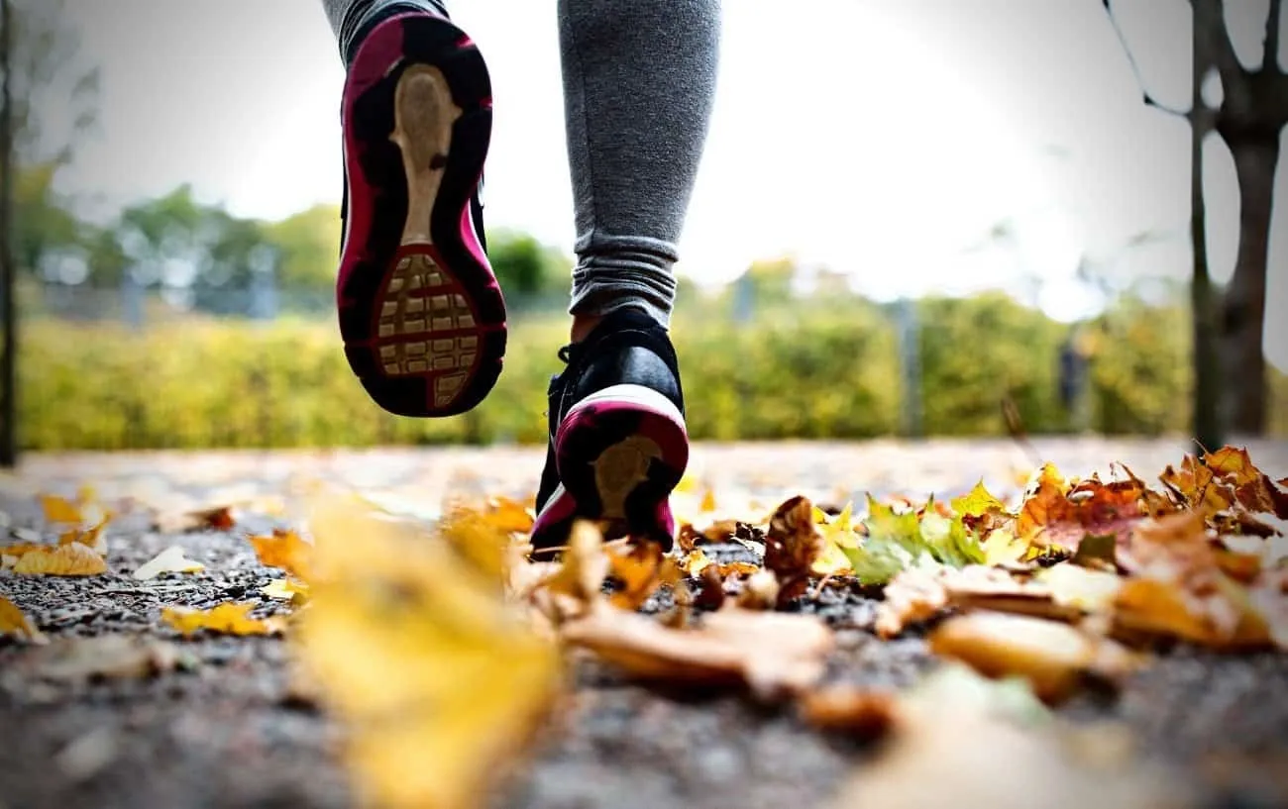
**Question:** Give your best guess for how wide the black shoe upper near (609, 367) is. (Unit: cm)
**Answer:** Approximately 8.6 cm.

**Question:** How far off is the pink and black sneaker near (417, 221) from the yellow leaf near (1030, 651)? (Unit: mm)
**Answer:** Approximately 459 mm.

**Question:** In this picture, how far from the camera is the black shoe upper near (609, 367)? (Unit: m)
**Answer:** Roughly 0.837 m from the viewpoint.

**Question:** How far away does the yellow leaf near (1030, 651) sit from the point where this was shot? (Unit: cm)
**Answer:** That's 57.2 cm.

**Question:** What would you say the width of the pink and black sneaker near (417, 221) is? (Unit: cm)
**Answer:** Roughly 8.3 cm.

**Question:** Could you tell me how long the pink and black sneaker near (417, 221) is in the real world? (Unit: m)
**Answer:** Approximately 0.254 m.

